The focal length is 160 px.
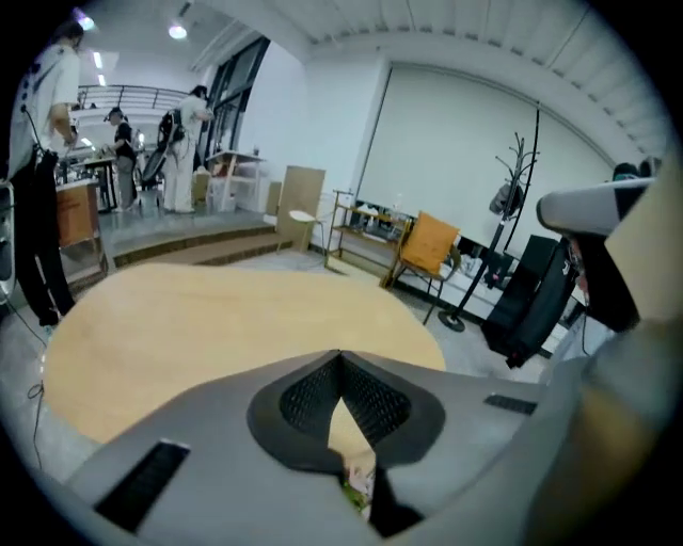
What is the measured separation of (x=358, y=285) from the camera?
57.2 centimetres

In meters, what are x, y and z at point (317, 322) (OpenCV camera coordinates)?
(-0.055, 0.117, 0.360)

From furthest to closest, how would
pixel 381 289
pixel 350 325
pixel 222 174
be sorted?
pixel 222 174
pixel 381 289
pixel 350 325

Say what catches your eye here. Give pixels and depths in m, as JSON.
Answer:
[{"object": "white wall", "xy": [448, 149], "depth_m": 1.221}]

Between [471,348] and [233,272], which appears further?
[471,348]

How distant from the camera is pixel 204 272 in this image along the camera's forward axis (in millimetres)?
394

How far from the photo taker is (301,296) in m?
0.427

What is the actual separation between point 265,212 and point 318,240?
974 millimetres

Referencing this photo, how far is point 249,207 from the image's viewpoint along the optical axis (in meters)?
2.147

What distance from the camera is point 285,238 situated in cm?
200.5

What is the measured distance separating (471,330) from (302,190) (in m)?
2.443

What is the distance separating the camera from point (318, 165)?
1.698 meters

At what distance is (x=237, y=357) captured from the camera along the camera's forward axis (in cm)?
22.8

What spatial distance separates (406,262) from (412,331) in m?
0.968

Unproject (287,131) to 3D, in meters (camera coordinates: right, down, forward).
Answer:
(-0.726, -1.897, 1.709)

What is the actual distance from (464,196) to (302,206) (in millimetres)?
1835

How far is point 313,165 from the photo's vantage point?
5.663 ft

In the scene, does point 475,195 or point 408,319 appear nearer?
point 408,319
